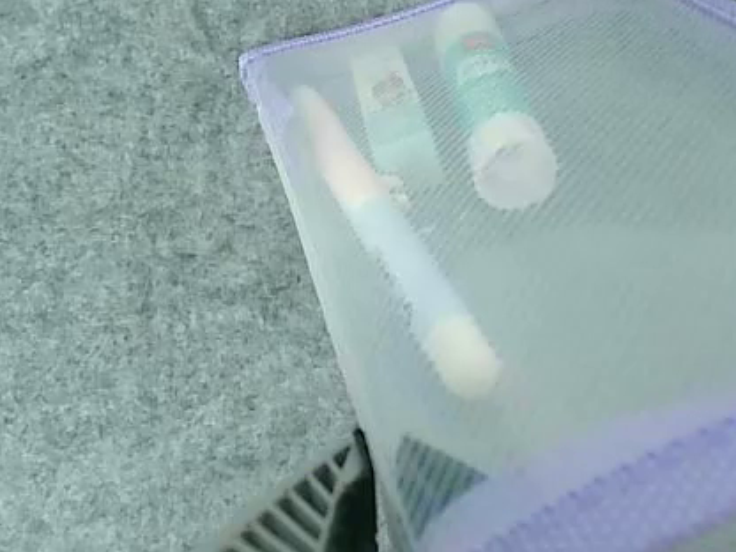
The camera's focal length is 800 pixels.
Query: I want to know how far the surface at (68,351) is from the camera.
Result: approximately 0.262 m
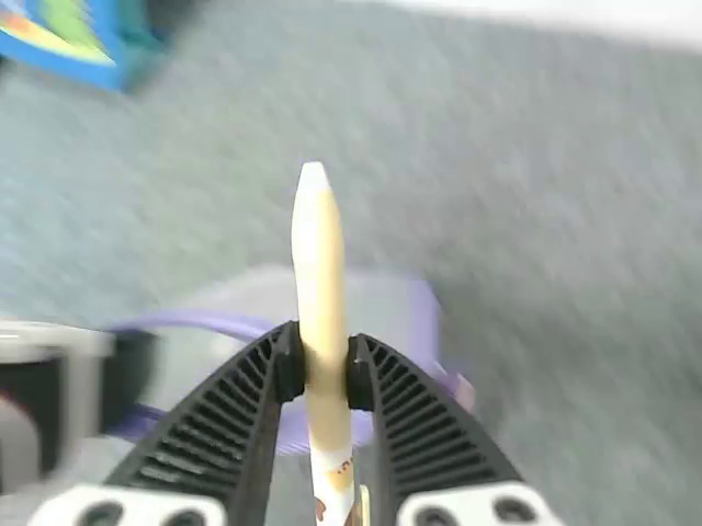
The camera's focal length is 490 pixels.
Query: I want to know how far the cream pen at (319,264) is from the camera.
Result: approximately 0.119 m
